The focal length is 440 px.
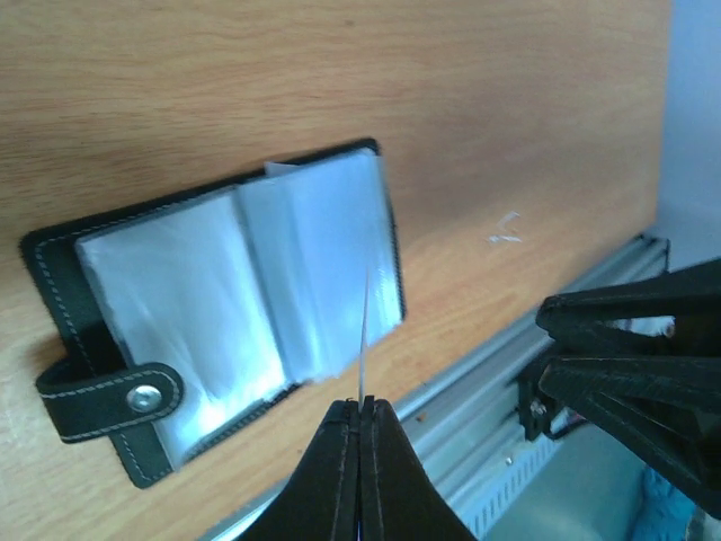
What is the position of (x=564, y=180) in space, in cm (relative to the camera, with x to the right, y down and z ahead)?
(17.9, -7.4, 37.6)

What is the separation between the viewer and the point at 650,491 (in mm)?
664

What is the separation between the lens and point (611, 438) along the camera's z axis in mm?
546

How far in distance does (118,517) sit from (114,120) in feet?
0.482

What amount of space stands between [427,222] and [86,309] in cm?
18.2

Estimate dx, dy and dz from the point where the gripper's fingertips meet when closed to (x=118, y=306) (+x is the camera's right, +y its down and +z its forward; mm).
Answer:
(-80, -21, 51)

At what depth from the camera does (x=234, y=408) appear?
18.5cm

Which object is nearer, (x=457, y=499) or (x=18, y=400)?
(x=18, y=400)

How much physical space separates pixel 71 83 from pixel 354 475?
146 millimetres

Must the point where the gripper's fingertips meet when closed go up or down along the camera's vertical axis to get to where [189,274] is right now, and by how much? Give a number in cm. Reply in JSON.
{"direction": "up", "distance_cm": 3.1}

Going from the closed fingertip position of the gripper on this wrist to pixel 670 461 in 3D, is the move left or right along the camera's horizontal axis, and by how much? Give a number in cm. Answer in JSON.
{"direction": "right", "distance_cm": 10.5}

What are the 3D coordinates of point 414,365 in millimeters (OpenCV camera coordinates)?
(36, 61, 274)

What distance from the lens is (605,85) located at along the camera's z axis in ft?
1.328

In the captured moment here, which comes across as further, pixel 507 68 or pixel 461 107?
pixel 507 68

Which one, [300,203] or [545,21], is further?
[545,21]

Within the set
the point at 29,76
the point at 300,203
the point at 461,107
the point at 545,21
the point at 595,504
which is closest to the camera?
the point at 29,76

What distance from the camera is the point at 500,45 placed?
0.288m

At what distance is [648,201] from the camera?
1.761ft

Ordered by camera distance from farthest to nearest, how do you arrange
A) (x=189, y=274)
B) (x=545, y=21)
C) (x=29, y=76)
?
(x=545, y=21), (x=189, y=274), (x=29, y=76)

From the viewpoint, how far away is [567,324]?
171 mm

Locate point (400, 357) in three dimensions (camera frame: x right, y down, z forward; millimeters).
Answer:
(26, 54, 265)

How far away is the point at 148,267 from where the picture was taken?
0.504ft

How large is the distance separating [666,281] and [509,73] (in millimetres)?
196

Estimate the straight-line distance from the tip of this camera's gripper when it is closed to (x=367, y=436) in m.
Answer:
0.021

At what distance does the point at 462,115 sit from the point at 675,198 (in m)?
0.476

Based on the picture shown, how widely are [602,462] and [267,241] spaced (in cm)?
54.8

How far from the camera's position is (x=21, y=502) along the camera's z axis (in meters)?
0.145
